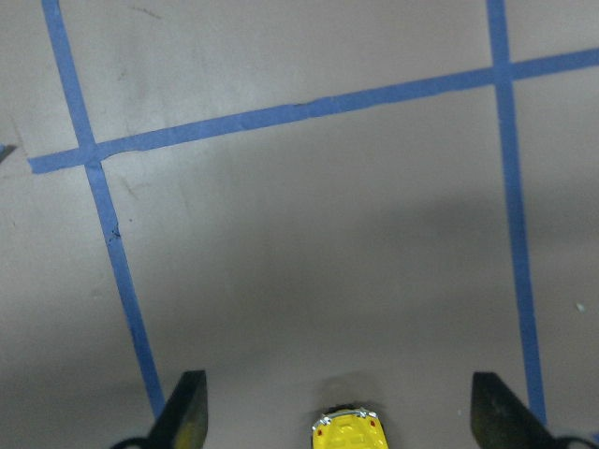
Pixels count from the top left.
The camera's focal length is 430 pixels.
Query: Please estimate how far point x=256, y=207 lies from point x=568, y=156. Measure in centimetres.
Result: Looks like 18.1 cm.
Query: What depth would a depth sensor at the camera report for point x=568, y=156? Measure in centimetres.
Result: 24.7 cm from the camera.
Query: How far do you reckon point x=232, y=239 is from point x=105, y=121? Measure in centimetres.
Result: Estimated: 10.1 cm.
